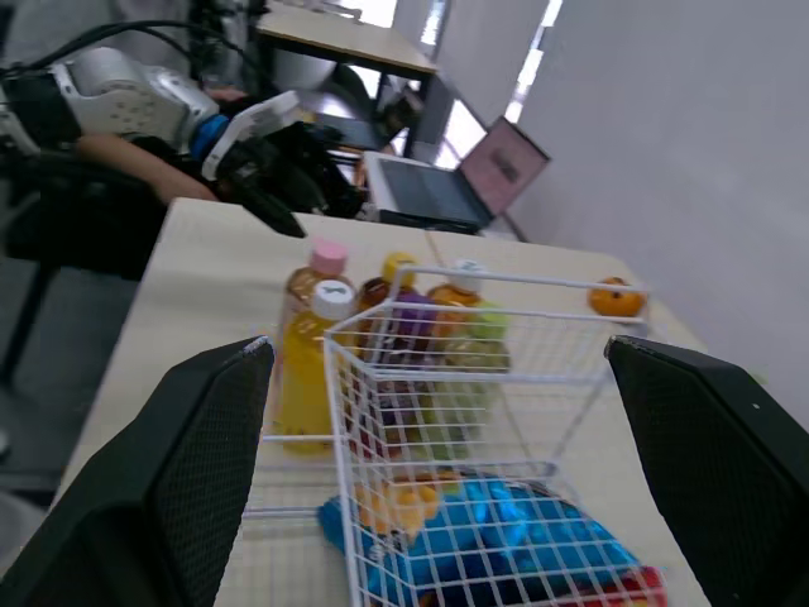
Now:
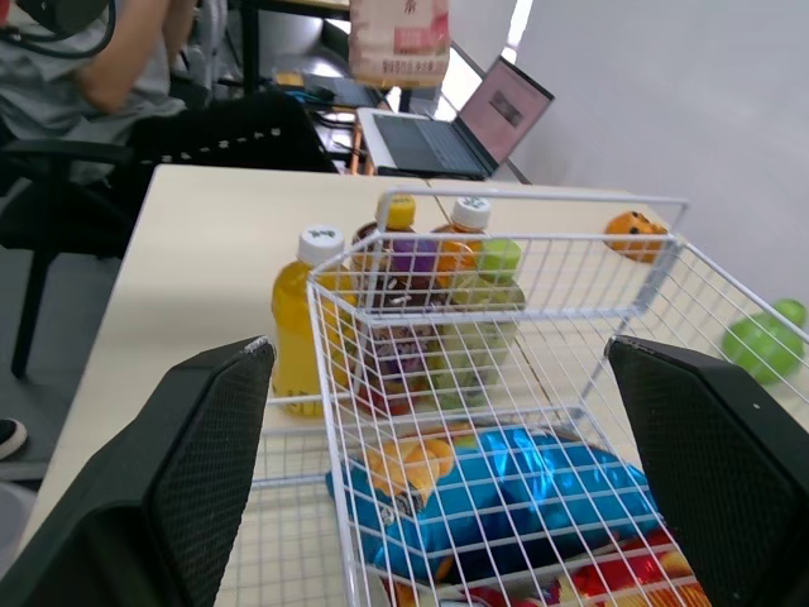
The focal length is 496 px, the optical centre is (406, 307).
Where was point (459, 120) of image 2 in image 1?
[460, 171]
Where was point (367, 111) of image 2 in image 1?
[373, 155]
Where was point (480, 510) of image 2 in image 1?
[462, 551]
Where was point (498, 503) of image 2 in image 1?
[476, 547]
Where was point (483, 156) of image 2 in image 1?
[481, 206]
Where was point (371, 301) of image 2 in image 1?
[376, 357]
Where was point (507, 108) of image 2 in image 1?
[506, 164]
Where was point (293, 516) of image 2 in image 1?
[285, 547]
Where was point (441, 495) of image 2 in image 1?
[429, 535]
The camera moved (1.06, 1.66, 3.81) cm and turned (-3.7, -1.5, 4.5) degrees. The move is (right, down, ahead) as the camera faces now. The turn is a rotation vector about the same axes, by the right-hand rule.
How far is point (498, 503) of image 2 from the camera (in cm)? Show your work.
Same point in image 1: (476, 547)
Lens distortion: small
With the camera's turn undone = (476, 547) rotated by (3.7, 1.5, -4.5) degrees = (504, 503)
Shift in x = 504 - 498 = 6 px, too small to triangulate
Estimated depth ~ 27.1 cm
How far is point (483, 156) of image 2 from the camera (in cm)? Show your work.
Same point in image 1: (481, 206)
Lens distortion: small
With the camera's turn undone = (481, 206) rotated by (3.7, 1.5, -4.5) degrees = (486, 165)
Shift in y = 165 - 156 = 9 px, too small to triangulate
Estimated depth ~ 112.1 cm
